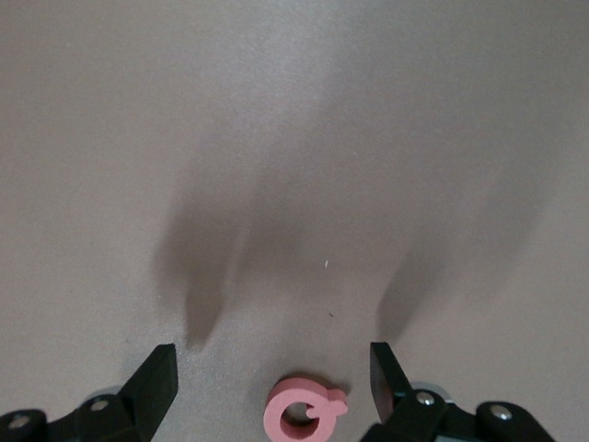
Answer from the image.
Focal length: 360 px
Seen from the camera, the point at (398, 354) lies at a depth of 164 millimetres.
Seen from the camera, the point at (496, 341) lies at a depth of 164 millimetres.
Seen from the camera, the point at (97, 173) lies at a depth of 152 millimetres.
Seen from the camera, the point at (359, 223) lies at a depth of 155 millimetres.
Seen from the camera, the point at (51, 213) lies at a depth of 155 millimetres.
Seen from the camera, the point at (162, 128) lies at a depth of 150 millimetres.
